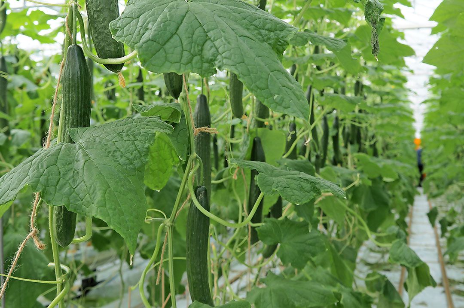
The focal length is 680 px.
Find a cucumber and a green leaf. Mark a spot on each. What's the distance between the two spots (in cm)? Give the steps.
Cucumber: at (72, 120), depth ≈ 107.4 cm
Green leaf: at (289, 182), depth ≈ 123.7 cm
Offset in the image plane ≈ 37.2 cm
Depth offset = 123.7 - 107.4 = 16.3 cm
Straight-line distance = √(offset in the image plane² + depth offset²) = √(37.2² + 16.3²) = 40.6 cm
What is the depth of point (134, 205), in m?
0.989
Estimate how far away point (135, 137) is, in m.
1.044
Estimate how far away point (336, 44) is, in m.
1.387
